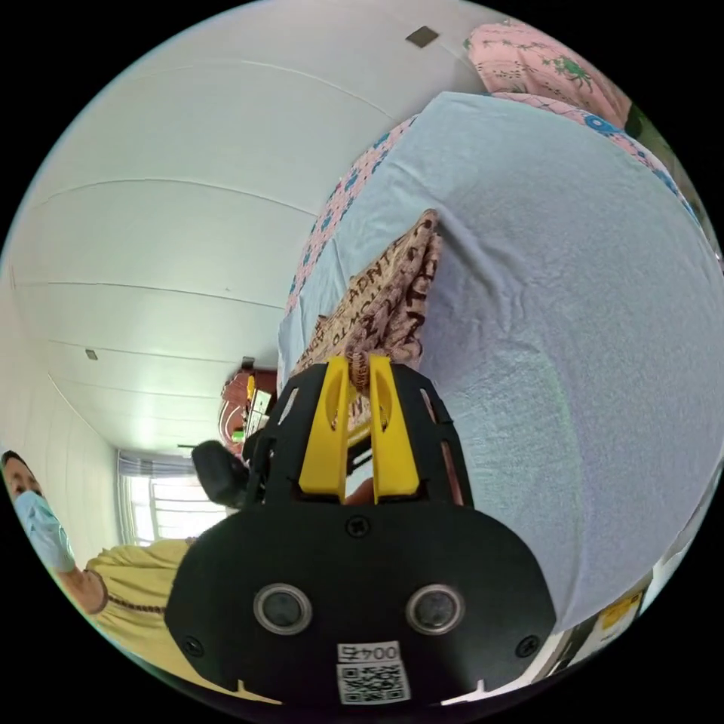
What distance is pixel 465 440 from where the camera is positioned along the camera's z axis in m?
0.23

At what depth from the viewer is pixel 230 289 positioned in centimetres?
95.7

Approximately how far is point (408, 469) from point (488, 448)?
0.20 metres

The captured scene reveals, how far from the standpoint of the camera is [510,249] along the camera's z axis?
19.0cm

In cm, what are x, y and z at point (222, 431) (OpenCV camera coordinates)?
(-160.5, 72.6, 207.8)

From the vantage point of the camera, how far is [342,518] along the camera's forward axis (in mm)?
47

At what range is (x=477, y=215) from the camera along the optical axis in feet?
0.73

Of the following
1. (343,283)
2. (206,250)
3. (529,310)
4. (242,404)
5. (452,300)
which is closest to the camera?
(529,310)

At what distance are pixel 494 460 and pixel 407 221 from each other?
41.1 cm

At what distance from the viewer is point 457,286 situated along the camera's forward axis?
0.831 ft

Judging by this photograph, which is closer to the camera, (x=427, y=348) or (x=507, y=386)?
(x=507, y=386)

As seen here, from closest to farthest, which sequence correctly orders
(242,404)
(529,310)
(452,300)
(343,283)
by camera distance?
1. (529,310)
2. (452,300)
3. (343,283)
4. (242,404)

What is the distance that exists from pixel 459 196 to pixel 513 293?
0.19m

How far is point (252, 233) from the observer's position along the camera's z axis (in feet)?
2.53

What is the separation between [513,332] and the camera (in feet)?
0.63

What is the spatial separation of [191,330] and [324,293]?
1038 mm

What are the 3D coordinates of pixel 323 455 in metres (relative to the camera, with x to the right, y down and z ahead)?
(-0.013, 0.030, 0.069)

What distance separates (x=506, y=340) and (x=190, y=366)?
1.78 metres

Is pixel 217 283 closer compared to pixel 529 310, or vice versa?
pixel 529 310

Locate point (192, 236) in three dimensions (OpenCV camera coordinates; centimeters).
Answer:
(-75.9, -59.8, 65.9)

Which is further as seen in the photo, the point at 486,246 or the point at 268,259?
the point at 268,259

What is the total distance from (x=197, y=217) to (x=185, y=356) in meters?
0.96

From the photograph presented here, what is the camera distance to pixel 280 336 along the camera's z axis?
2.964 ft
